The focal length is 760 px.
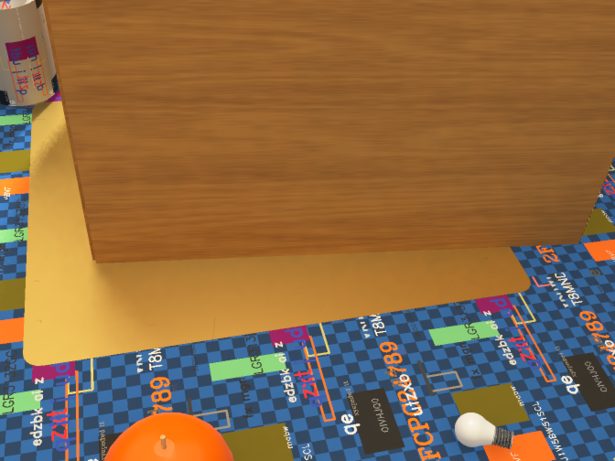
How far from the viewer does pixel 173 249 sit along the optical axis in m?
0.581

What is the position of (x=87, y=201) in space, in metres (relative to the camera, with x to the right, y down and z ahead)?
(-0.155, -0.020, 0.540)

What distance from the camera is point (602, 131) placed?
1.796 ft

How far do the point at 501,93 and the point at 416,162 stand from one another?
0.077m

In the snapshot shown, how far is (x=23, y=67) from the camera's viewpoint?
69.3cm

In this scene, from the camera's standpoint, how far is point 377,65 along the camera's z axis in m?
0.489

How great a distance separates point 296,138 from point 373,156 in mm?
59

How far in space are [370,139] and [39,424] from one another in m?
0.286

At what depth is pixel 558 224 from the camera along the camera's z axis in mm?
609

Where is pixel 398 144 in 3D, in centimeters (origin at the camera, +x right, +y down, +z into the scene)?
(6.5, -6.1, 53.6)

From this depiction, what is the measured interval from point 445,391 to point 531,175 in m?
0.179

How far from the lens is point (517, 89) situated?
0.514 metres

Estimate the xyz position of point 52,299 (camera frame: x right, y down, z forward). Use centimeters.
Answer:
(-18.4, 5.0, 55.3)

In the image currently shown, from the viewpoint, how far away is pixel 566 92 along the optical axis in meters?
0.520

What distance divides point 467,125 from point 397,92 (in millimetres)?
61

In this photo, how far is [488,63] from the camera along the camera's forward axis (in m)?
0.497

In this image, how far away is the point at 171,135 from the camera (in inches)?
20.06
